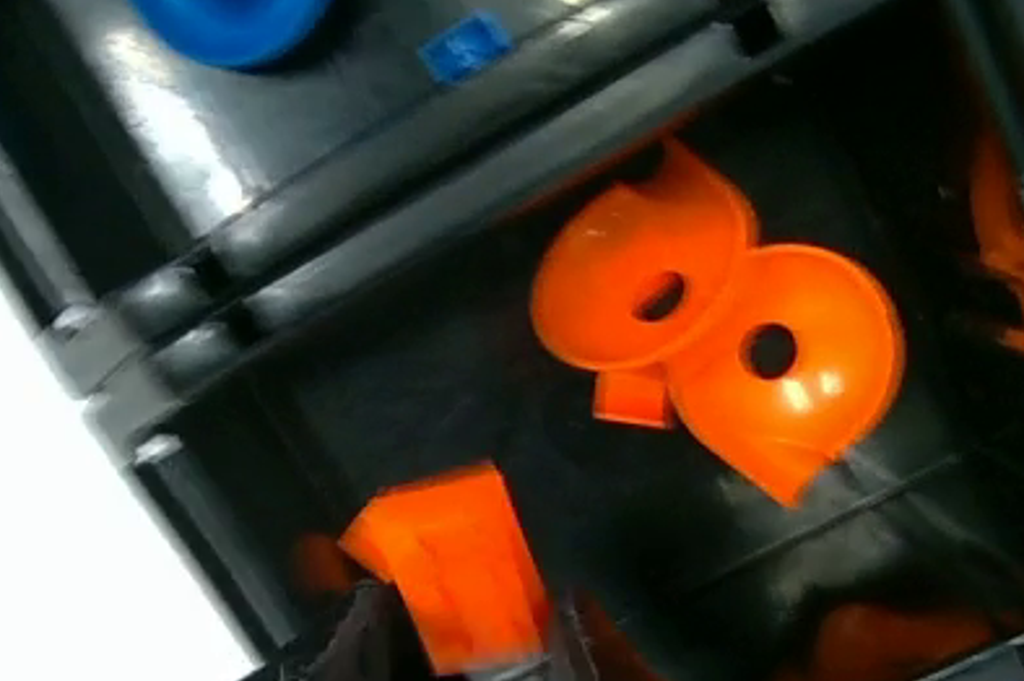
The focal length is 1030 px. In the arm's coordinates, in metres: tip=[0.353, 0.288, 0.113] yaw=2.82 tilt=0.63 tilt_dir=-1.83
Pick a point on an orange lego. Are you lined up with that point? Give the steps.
Orange lego: pixel (443, 539)
Spot straight below the gripper: (465, 603)
Gap right in the image ≈ -0.003 m
Gap up in the image ≈ 0.009 m
Image right, in the arm's axes = (cos(yaw), sin(yaw)) = (cos(2.82), sin(2.82)) = (-0.949, 0.316)
Image up, in the arm's axes = (-sin(yaw), cos(yaw)) = (-0.316, -0.949)
Move = gap right × image right + gap up × image up = -0.003 × (-0.949, 0.316) + 0.009 × (-0.316, -0.949) = (0.000, -0.009) m
Goal = tip + move = (0.353, 0.288) + (0.000, -0.009) = (0.353, 0.279) m
Length of the move = √(0.000² + (-0.009)²) = 0.009 m
Lined up (within 0.02 m)? 0.009 < 0.02, so yes
